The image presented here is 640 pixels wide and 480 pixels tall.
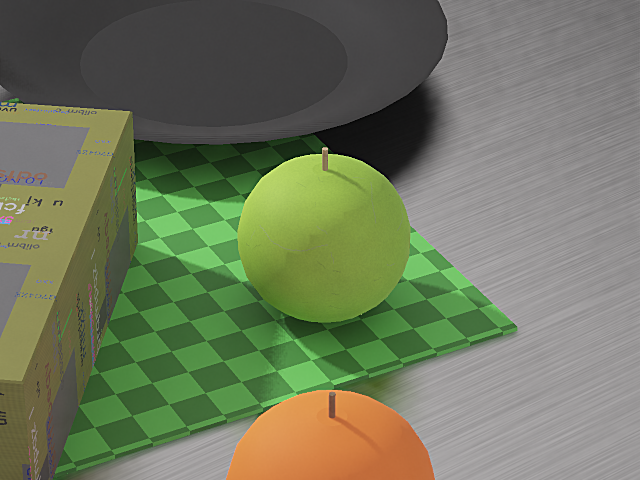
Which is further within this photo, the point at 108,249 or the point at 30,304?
the point at 108,249

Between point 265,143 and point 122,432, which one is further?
point 265,143

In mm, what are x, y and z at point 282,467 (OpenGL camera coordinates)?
(-13, -81, -788)

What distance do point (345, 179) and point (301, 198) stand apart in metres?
0.022

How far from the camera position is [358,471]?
784 millimetres

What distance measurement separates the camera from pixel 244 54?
116.8 cm

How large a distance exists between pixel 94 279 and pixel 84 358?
3.4 cm

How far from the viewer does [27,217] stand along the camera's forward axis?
90.9 cm

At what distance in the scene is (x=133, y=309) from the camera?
977 mm

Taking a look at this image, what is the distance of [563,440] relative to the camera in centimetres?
90.5

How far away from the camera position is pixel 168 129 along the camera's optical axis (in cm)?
109.3

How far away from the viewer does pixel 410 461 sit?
2.616 feet

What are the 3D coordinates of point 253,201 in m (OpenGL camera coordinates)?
(-0.028, 0.016, -0.948)

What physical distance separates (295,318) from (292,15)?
281mm

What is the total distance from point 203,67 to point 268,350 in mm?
248

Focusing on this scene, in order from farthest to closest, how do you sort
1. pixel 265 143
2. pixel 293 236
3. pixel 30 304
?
pixel 265 143 → pixel 293 236 → pixel 30 304

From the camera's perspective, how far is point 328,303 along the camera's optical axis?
938 mm

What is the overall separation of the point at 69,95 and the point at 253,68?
100 mm

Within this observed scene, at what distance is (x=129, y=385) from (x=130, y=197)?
10.3cm

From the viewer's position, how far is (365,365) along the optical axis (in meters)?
0.943

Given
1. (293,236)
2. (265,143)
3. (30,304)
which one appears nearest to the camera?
(30,304)

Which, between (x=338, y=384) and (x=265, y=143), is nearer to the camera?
(x=338, y=384)

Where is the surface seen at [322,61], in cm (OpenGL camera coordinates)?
(0.1, 9.3, -116.2)
